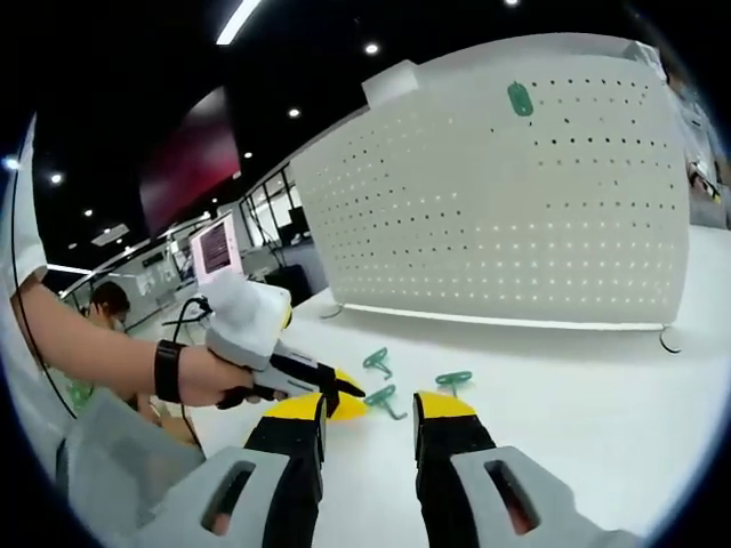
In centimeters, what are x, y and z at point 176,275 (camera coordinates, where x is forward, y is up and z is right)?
(420.1, 15.2, -438.1)

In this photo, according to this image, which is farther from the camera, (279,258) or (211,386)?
(279,258)

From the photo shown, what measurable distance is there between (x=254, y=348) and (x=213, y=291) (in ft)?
0.189

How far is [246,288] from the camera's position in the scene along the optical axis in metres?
0.173

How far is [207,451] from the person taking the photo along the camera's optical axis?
21.9 centimetres

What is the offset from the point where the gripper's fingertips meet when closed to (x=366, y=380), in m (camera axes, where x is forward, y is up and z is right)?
(0.191, -0.083, -0.016)

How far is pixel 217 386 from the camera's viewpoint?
172 millimetres

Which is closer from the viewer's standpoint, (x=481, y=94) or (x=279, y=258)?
(x=481, y=94)

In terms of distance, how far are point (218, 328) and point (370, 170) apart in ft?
1.069

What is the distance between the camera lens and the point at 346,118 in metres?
3.412

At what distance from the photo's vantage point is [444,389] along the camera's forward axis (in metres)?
0.261

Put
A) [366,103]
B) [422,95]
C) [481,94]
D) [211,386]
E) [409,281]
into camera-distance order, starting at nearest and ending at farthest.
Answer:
1. [211,386]
2. [481,94]
3. [422,95]
4. [409,281]
5. [366,103]

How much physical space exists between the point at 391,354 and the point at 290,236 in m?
2.741

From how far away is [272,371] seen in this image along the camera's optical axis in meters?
0.196

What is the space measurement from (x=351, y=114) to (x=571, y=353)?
4264mm

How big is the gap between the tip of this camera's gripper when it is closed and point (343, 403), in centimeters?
12.4

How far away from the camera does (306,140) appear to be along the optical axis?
13.259ft

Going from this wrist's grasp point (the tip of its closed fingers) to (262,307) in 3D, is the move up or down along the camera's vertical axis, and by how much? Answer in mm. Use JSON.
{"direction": "up", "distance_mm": 34}

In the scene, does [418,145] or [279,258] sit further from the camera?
[279,258]

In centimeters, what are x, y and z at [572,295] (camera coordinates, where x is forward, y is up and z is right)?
(24.4, -1.8, 28.0)

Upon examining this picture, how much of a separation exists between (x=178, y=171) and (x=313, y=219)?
22.67 inches

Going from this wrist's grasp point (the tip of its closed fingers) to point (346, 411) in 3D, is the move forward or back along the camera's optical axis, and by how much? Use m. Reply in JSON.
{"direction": "forward", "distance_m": 0.091}

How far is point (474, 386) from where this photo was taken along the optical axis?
0.814 feet

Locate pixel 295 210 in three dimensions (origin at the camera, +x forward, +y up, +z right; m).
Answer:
(2.806, 0.891, -0.918)

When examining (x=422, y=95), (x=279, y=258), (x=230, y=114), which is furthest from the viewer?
(x=279, y=258)

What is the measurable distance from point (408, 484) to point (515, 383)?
0.165 m

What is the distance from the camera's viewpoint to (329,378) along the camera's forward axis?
25.1cm
